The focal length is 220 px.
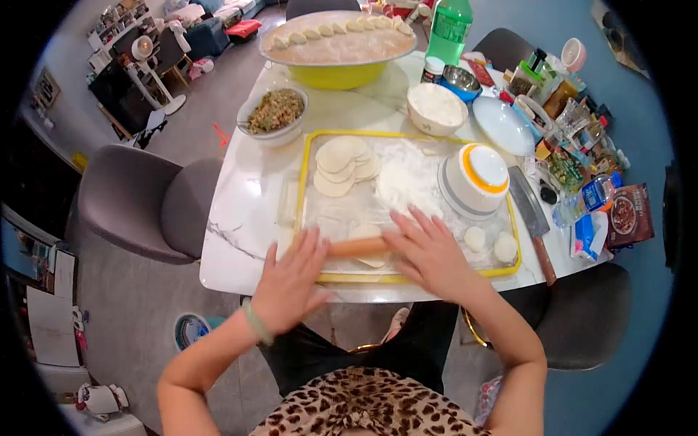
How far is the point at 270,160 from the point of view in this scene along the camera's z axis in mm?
445

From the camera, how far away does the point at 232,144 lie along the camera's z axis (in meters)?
0.47

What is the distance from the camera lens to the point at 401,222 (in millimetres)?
321

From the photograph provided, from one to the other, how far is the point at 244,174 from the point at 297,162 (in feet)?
0.39

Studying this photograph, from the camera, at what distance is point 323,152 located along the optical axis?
1.365 ft

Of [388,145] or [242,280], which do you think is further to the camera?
[388,145]

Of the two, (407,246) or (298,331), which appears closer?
(407,246)

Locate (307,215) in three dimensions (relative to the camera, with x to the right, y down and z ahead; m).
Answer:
(-0.055, -0.003, 0.375)

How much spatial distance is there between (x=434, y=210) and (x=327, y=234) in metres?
0.19

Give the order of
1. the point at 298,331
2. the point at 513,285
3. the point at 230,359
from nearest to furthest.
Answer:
1. the point at 230,359
2. the point at 513,285
3. the point at 298,331

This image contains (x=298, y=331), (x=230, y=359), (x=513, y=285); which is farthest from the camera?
(x=298, y=331)

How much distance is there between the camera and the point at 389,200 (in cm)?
38.0

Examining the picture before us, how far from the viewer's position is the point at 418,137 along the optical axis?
432mm

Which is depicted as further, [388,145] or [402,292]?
[388,145]

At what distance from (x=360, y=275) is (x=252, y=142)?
367mm

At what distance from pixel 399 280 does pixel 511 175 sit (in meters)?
0.39

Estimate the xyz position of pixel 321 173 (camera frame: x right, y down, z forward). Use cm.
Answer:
(-3.4, -7.8, 40.1)

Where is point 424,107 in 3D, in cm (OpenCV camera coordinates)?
(17.4, -22.3, 39.4)

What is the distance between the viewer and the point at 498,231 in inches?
13.80

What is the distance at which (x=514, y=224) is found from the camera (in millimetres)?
356

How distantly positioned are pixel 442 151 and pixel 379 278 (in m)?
0.29

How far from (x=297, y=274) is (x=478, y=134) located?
0.50 m

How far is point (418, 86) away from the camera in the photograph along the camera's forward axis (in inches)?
16.36
